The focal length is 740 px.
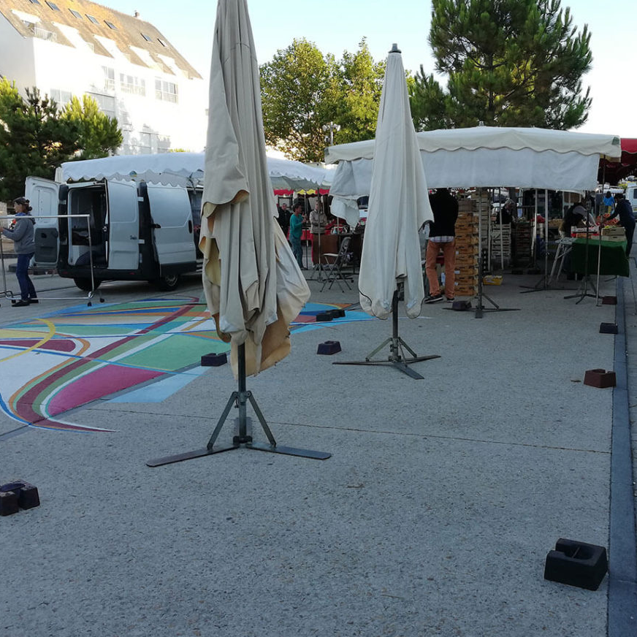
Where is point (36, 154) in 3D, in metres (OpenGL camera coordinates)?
(-11.56, 6.73, -30.35)

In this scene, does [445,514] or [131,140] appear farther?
[131,140]

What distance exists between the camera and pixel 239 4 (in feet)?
15.2

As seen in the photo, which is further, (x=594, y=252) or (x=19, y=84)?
(x=19, y=84)

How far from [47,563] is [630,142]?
11695 millimetres

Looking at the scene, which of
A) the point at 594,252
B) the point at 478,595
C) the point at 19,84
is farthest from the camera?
the point at 19,84

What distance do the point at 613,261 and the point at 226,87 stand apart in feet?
31.4

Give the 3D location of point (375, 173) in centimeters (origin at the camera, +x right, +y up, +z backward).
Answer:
(56, 144, -742)

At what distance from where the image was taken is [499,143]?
34.2ft

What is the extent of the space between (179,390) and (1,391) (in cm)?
165

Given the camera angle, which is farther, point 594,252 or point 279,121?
point 279,121

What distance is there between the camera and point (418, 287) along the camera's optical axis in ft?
23.8

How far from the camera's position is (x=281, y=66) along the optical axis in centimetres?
5147

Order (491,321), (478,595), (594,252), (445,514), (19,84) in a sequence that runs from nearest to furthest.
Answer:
(478,595)
(445,514)
(491,321)
(594,252)
(19,84)

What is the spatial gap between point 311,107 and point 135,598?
51343 millimetres

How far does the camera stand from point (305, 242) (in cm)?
2271

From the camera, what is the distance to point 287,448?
4.93 m

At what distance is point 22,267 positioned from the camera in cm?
1311

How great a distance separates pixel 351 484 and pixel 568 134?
309 inches

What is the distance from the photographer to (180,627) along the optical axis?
283 centimetres

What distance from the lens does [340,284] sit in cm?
1526

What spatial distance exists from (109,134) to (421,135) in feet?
93.4

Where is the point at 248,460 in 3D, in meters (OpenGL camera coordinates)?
(-0.45, -0.91, -4.77)
